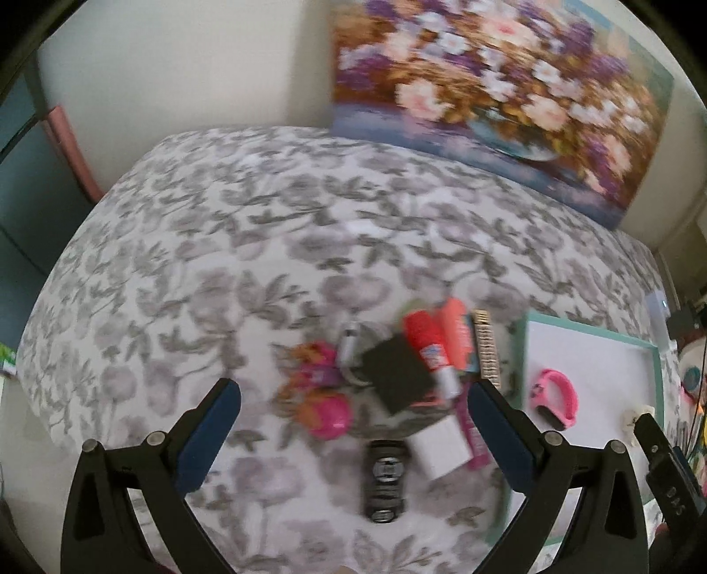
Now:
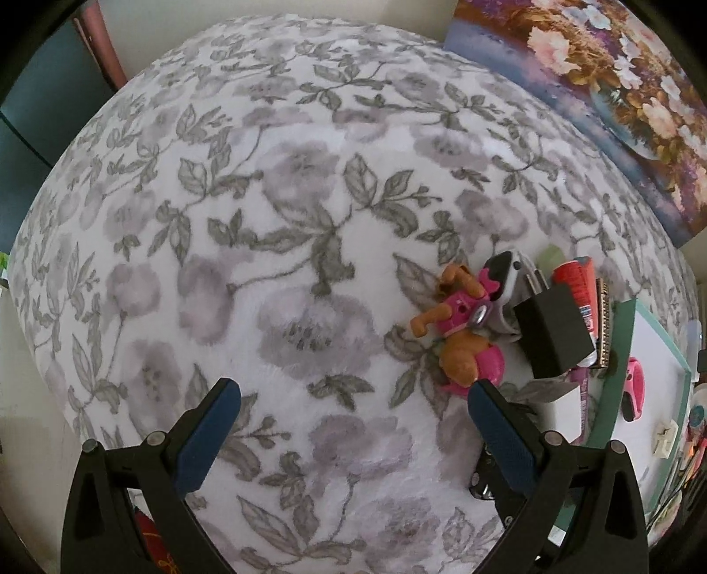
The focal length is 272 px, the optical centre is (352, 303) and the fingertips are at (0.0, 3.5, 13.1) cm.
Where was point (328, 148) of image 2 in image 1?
[227, 271]
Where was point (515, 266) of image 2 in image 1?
[350, 334]
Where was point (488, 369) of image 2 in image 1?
[329, 416]
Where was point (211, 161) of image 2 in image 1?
[157, 290]
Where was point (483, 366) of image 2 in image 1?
[325, 415]
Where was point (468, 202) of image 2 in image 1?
[330, 286]
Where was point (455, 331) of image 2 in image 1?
[307, 392]
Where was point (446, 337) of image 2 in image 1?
[305, 397]
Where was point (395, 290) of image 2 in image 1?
[273, 369]
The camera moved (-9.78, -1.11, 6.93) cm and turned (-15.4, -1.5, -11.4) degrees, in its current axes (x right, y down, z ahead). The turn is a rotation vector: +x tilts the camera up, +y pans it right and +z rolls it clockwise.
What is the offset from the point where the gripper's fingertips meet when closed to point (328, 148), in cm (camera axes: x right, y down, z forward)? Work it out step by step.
In image 1: (227, 271)
Lens distortion: too large to triangulate
Estimated depth ≈ 19.6 cm
Right of the camera ≈ -1.9 cm
Down from the camera ≈ -12.7 cm
From the fingertips = (right, down, depth) − fingertips = (-1.9, -12.7, 19.6) − (0.0, 3.5, 13.1) = (-1.9, -16.2, 6.5) cm
Between the fingers? no
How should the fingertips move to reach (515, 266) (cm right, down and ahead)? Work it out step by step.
In image 1: (350, 334)
Lens distortion: too large to triangulate
Estimated depth ≈ 14.7 cm
Right of the camera ≈ 10.2 cm
Down from the camera ≈ -2.3 cm
From the fingertips = (right, down, depth) − fingertips = (10.2, -2.3, 14.7) − (0.0, 3.5, 13.1) = (10.2, -5.8, 1.6) cm
Between the fingers? no
